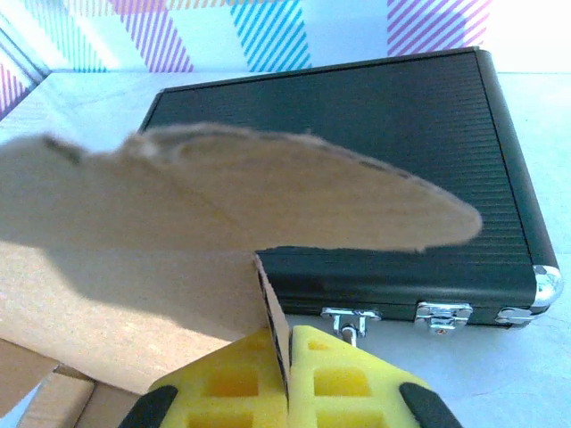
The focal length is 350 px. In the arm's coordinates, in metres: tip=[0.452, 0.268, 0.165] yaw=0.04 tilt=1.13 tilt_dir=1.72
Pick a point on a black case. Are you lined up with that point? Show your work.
Black case: pixel (357, 125)
Where the gripper would land if lowered straight down: (328, 402)
Error right in the image ~ 0.036 m
Error up in the image ~ 0.174 m
Image right, in the arm's axes = (cos(yaw), sin(yaw)) = (cos(0.04), sin(0.04)) = (0.999, 0.040)
Image up, in the arm's axes = (-sin(yaw), cos(yaw)) = (-0.040, 0.999)
Move = error right * image right + error up * image up = 0.036 * (0.999, 0.040) + 0.174 * (-0.040, 0.999) = (0.029, 0.175) m
Goal = tip + move = (0.452, 0.268) + (0.029, 0.175) = (0.481, 0.443) m
Distance to move = sqrt(0.029**2 + 0.175**2) = 0.177 m
Lined up (within 0.02 m)? 0.177 >= 0.02, so no
